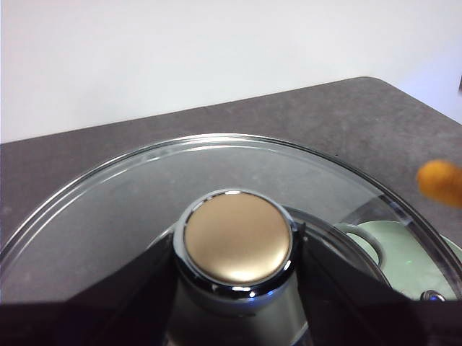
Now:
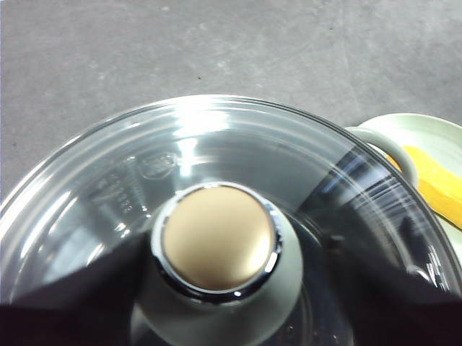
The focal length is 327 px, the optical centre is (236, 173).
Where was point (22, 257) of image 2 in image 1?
hidden
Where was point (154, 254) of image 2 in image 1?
moved
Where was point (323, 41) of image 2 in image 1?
hidden
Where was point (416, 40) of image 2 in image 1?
[402, 166]
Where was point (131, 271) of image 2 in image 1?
on the gripper
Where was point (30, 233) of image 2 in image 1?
hidden
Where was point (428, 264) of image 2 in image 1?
hidden
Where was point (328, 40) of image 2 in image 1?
hidden
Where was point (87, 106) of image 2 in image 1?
[162, 200]
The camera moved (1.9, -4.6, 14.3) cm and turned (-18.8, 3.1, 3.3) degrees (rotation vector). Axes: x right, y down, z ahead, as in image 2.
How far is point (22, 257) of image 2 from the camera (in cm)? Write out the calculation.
Match in image 1: hidden, so can't triangulate
Depth by eye ≈ 17.6 cm
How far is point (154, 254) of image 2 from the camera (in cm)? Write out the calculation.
Match in image 1: it moved, so can't triangulate
Depth by eye ≈ 11.1 cm
